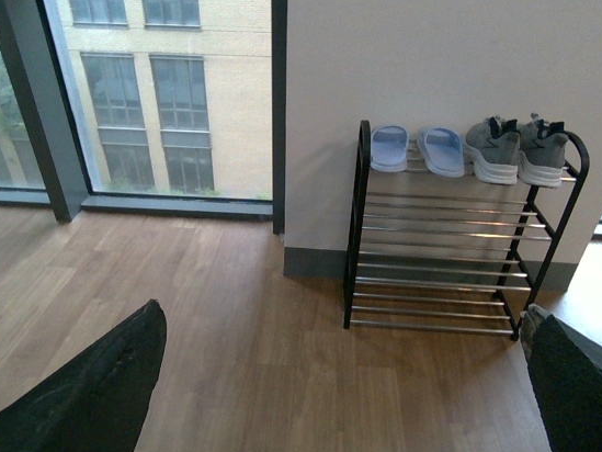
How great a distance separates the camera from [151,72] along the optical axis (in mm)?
1572

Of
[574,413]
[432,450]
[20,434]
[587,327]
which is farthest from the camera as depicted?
[587,327]

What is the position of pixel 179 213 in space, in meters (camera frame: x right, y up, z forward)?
(-0.477, 0.050, 1.712)

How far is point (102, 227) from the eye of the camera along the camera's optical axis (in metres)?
1.64

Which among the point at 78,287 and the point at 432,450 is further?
the point at 78,287

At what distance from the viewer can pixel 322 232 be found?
1318 mm

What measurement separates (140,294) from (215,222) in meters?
0.44

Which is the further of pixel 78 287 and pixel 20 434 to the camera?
pixel 78 287

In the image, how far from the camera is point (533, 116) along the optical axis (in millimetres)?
1021

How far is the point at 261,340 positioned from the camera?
3.803 ft

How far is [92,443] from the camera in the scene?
0.239 ft

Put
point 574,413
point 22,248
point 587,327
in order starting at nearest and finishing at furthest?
point 574,413
point 587,327
point 22,248

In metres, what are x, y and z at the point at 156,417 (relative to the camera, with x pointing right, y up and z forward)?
(-0.326, -0.431, 0.982)

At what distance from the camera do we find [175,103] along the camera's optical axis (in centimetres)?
162.1

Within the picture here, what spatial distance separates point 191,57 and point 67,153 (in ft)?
2.07

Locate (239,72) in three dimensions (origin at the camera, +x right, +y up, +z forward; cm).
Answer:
(-21.5, 53.6, 152.7)

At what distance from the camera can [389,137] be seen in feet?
3.57

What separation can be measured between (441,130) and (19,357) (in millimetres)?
1221

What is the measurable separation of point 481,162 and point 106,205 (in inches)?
55.02

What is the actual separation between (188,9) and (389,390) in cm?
129.9

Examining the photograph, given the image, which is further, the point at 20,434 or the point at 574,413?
the point at 574,413

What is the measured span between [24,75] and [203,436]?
1.31 meters

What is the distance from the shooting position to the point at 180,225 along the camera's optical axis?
1.65 m
